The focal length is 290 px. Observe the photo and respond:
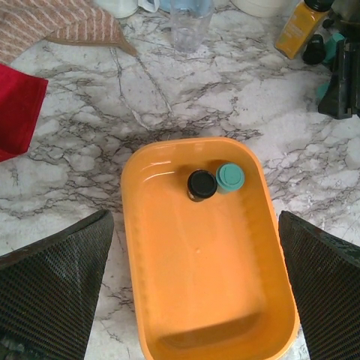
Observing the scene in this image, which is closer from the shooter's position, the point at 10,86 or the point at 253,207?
the point at 253,207

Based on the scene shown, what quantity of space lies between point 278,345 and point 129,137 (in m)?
0.304

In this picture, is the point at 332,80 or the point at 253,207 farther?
the point at 332,80

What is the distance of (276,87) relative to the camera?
46.9 centimetres

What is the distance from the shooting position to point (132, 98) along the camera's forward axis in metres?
0.427

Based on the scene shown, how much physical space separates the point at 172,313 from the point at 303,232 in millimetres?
266

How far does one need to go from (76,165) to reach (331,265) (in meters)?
0.349

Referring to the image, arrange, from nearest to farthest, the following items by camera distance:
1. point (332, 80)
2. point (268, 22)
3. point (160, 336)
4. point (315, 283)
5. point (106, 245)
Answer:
point (315, 283) < point (106, 245) < point (160, 336) < point (332, 80) < point (268, 22)

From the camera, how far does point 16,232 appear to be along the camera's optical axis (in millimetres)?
347

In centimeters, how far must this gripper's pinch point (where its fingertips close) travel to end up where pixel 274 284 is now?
22.7

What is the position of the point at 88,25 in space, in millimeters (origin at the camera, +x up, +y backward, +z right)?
(226, -434, -134)

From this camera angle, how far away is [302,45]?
1.531 ft

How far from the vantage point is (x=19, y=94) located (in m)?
0.400

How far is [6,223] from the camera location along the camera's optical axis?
1.145 feet

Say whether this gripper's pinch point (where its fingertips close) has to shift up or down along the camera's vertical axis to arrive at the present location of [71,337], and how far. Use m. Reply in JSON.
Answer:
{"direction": "down", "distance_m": 0.038}

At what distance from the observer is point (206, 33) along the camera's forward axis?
0.488 meters

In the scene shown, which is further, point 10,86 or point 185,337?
point 10,86

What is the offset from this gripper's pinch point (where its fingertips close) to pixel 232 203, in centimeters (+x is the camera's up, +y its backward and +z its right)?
(-1.3, -23.6, 6.6)

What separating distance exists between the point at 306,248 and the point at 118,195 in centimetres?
29.6

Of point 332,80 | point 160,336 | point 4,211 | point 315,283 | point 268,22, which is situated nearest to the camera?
point 315,283

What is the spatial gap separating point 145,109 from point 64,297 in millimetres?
353

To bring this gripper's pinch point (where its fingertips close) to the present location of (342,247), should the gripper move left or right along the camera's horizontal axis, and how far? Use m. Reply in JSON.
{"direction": "right", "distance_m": 0.050}

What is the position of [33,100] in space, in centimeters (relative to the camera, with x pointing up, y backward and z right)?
(10.7, -40.3, -19.5)

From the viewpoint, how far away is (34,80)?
1.353 feet

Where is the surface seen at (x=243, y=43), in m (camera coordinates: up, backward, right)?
(0.233, -0.492, 0.108)

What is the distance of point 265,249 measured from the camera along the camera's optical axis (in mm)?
338

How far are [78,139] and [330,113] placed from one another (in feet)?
1.160
